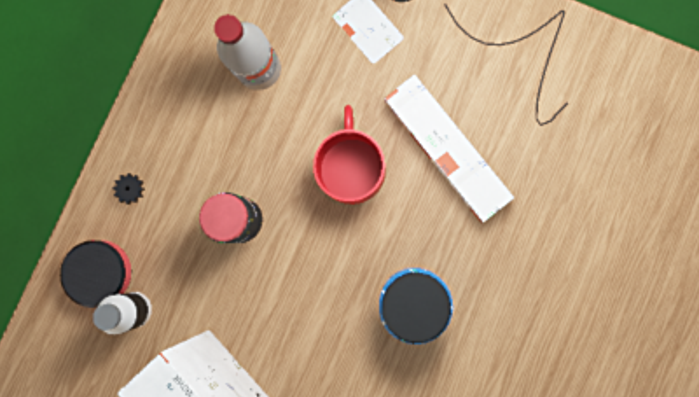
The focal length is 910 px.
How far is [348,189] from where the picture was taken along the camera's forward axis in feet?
3.91

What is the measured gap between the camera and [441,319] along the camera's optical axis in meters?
1.08

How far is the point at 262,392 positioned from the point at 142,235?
257 mm

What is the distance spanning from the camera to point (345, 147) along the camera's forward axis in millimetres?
1193

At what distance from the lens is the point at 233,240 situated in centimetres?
109.0

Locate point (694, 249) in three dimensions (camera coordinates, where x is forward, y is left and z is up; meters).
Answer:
(1.169, -0.441, -0.064)

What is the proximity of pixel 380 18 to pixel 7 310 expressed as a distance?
1.38m

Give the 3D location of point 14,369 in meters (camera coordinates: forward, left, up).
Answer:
(1.205, 0.433, -0.220)

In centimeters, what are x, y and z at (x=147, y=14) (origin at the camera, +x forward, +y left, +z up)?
(218.9, 49.2, 44.7)

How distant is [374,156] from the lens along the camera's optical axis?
3.907 ft

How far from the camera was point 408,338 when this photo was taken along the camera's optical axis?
1.08 metres

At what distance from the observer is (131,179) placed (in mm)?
1197

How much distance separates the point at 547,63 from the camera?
1.19 meters

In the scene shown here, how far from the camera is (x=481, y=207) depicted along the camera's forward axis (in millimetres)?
1149

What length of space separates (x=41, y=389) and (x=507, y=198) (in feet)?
2.12
